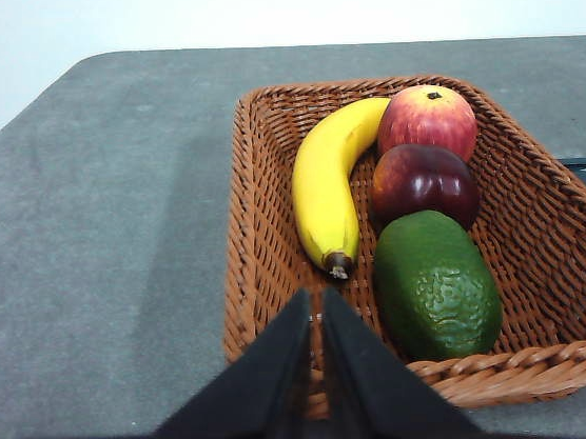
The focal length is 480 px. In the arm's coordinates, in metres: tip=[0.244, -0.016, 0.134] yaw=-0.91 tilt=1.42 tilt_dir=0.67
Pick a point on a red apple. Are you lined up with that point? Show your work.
Red apple: at (428, 121)
Going straight down, the gripper lands: below the image
Error right in the image: about 0.071 m
Error up in the image: about 0.209 m
Image right, in the arm's axes = (cos(yaw), sin(yaw)) = (cos(-0.91), sin(-0.91)) = (0.614, -0.790)
Image up, in the arm's axes = (-sin(yaw), cos(yaw)) = (0.790, 0.614)
Move = error right * image right + error up * image up = 0.071 * (0.614, -0.790) + 0.209 * (0.790, 0.614) = (0.209, 0.072) m
Target = tip + move = (0.244, -0.016) + (0.209, 0.072) = (0.453, 0.056) m
Distance to move = sqrt(0.209^2 + 0.072^2) = 0.221 m
Lined up (within 0.02 m)? 0.221 >= 0.02, so no
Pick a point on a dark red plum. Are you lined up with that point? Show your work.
Dark red plum: at (426, 181)
Going straight down, the gripper lands: below the image
Error right in the image: about 0.059 m
Error up in the image: about 0.148 m
Image right, in the arm's axes = (cos(yaw), sin(yaw)) = (cos(-0.91), sin(-0.91)) = (0.614, -0.790)
Image up, in the arm's axes = (-sin(yaw), cos(yaw)) = (0.790, 0.614)
Move = error right * image right + error up * image up = 0.059 * (0.614, -0.790) + 0.148 * (0.790, 0.614) = (0.153, 0.044) m
Target = tip + move = (0.244, -0.016) + (0.153, 0.044) = (0.397, 0.028) m
Distance to move = sqrt(0.153^2 + 0.044^2) = 0.159 m
Lined up (within 0.02 m)? 0.159 >= 0.02, so no
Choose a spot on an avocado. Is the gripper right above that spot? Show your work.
Avocado: at (436, 285)
Going straight down, the gripper lands: below the image
Error right in the image: about 0.048 m
Error up in the image: about 0.069 m
Image right, in the arm's axes = (cos(yaw), sin(yaw)) = (cos(-0.91), sin(-0.91)) = (0.614, -0.790)
Image up, in the arm's axes = (-sin(yaw), cos(yaw)) = (0.790, 0.614)
Move = error right * image right + error up * image up = 0.048 * (0.614, -0.790) + 0.069 * (0.790, 0.614) = (0.084, 0.004) m
Target = tip + move = (0.244, -0.016) + (0.084, 0.004) = (0.328, -0.012) m
Distance to move = sqrt(0.084^2 + 0.004^2) = 0.084 m
Lined up (within 0.02 m)? 0.084 >= 0.02, so no
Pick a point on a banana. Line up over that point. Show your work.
Banana: at (330, 186)
Going straight down, the gripper lands: below the image
Error right in the image: about 0.005 m
Error up in the image: about 0.162 m
Image right, in the arm's axes = (cos(yaw), sin(yaw)) = (cos(-0.91), sin(-0.91)) = (0.614, -0.790)
Image up, in the arm's axes = (-sin(yaw), cos(yaw)) = (0.790, 0.614)
Move = error right * image right + error up * image up = 0.005 * (0.614, -0.790) + 0.162 * (0.790, 0.614) = (0.131, 0.096) m
Target = tip + move = (0.244, -0.016) + (0.131, 0.096) = (0.375, 0.080) m
Distance to move = sqrt(0.131^2 + 0.096^2) = 0.162 m
Lined up already (within 0.02 m)? 0.162 >= 0.02, so no
